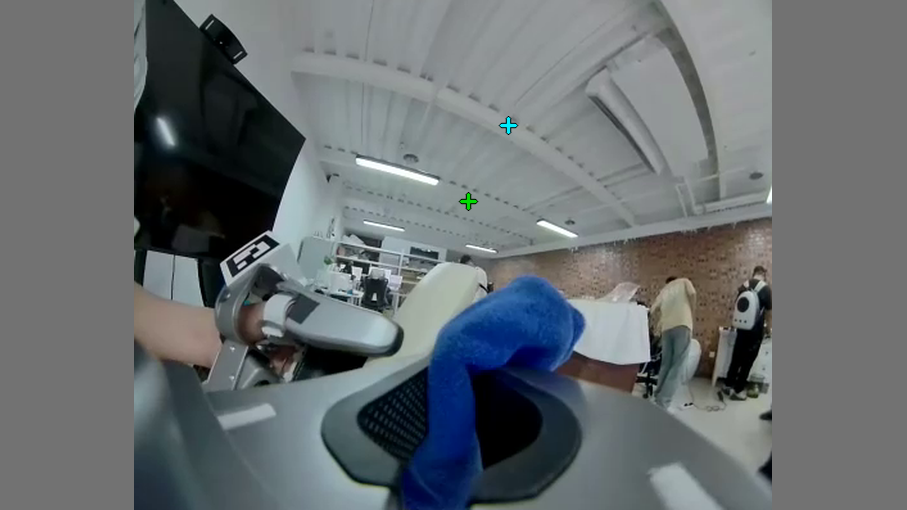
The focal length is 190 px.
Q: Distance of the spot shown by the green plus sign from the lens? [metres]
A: 4.00
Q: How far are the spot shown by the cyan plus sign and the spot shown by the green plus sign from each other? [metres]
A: 2.17
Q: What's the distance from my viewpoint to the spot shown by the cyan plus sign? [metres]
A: 1.87
